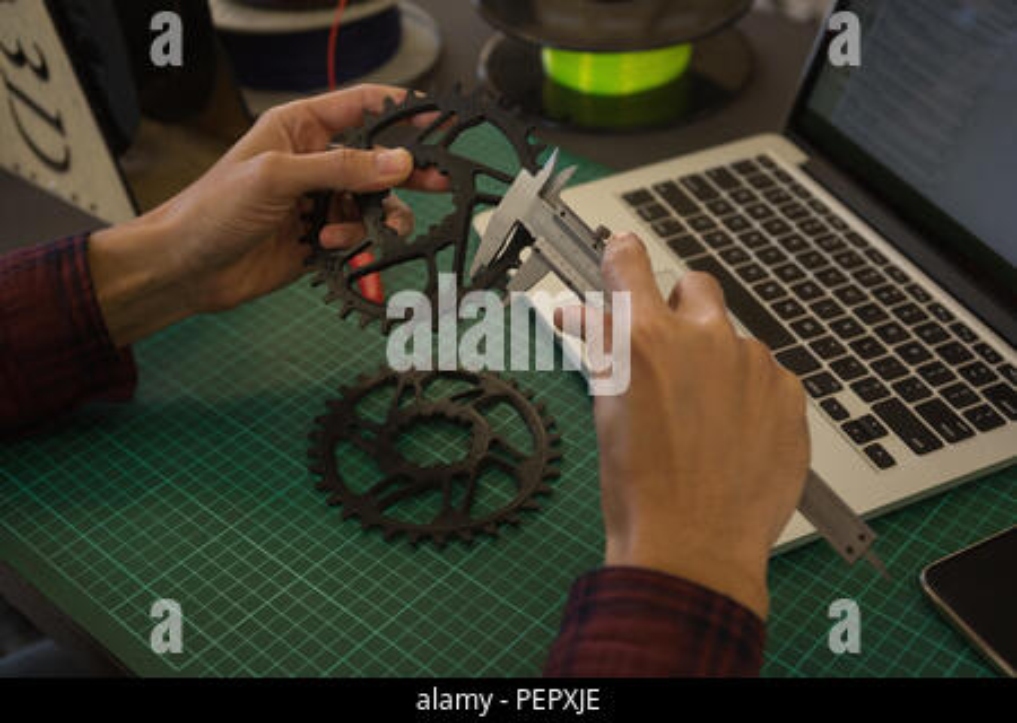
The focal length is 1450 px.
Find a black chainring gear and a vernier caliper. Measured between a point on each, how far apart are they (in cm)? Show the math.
Black chainring gear: at (435, 475), depth ≈ 71.7 cm
Vernier caliper: at (584, 274), depth ≈ 62.5 cm
Gap in the image plane ≈ 11.7 cm
Depth gap = 71.7 − 62.5 = 9.2 cm
Straight-line distance = √(gap in the image plane² + depth gap²) = √(11.7² + 9.2²) = 14.9 cm
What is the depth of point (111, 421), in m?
0.762
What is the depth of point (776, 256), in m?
0.798
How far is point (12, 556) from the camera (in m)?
0.696
